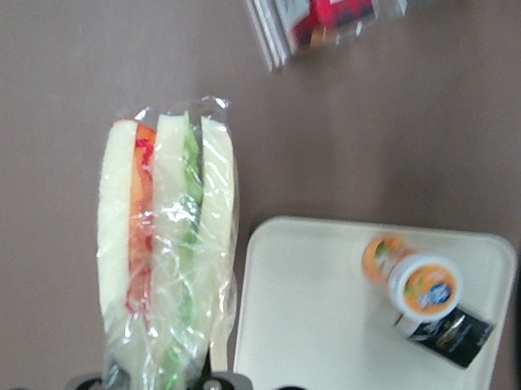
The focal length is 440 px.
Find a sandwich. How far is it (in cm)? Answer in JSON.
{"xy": [164, 256], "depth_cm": 14.0}
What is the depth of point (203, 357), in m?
0.12
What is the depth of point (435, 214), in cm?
42.5
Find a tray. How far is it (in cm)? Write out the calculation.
Position in the image: (317, 371)
Edge pixels: (241, 302), (495, 360)
Size in pixels = √((495 − 241)² + (360 − 302)²) = 261 px
Actual size ≈ 27.1 cm
Distance = focal length × actual size / size in pixels = 440 × 27.1 / 261 = 45.7 cm
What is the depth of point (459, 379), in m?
0.46
